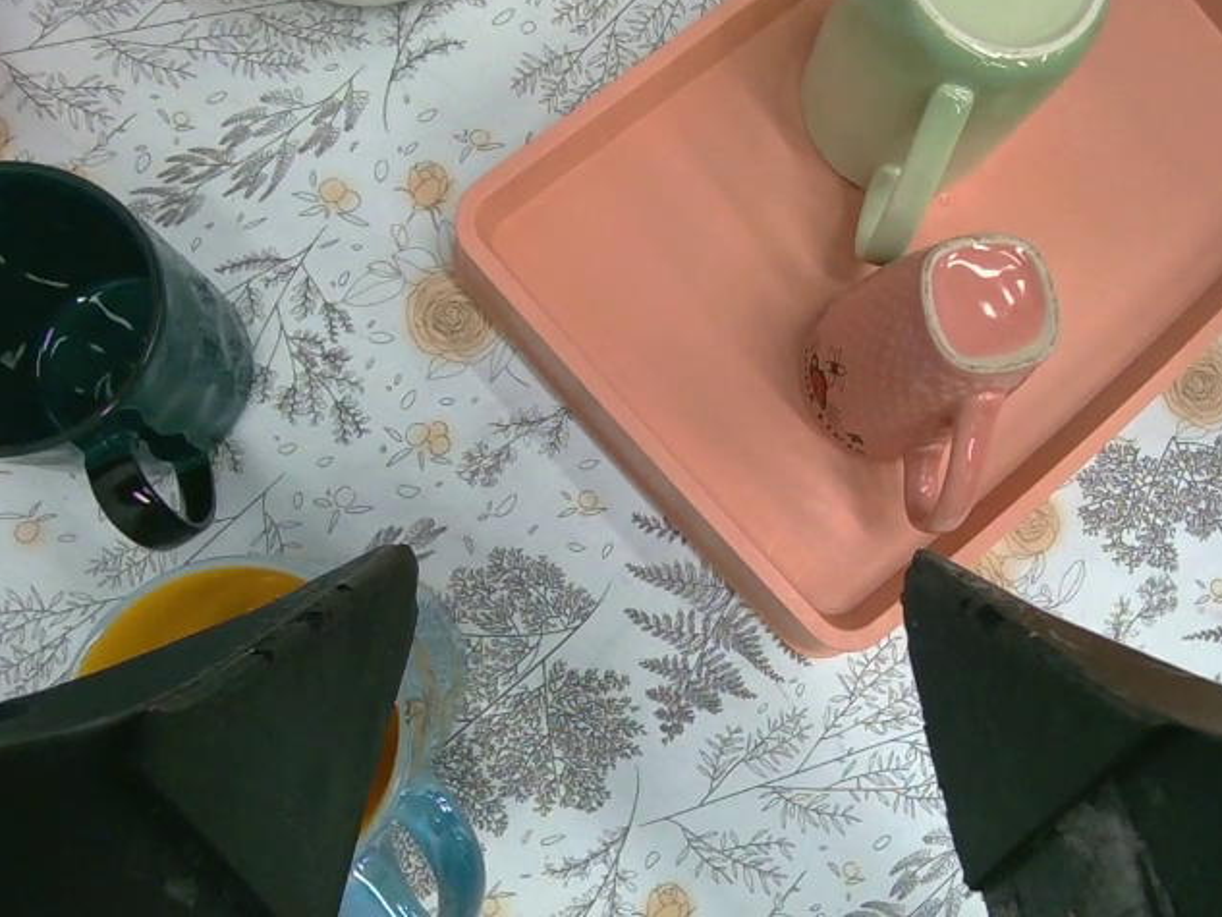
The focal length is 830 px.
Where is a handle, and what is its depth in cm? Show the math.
Pixel: (904, 188)
Edges: (866, 261), (955, 85)
Size in pixels = √((955 − 866)² + (261 − 85)²) = 197 px
True size ≈ 6.6 cm
Distance from the camera = focal length × true size / size in pixels = 830 × 6.6 / 197 = 27.8 cm
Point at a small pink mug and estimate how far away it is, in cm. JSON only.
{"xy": [937, 333], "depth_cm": 24.3}
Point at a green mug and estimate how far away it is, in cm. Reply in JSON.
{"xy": [937, 62], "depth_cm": 26.4}
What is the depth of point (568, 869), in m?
0.313
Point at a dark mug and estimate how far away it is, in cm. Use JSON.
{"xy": [45, 336], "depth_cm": 30.6}
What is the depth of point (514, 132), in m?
0.349
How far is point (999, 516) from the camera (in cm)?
31.1
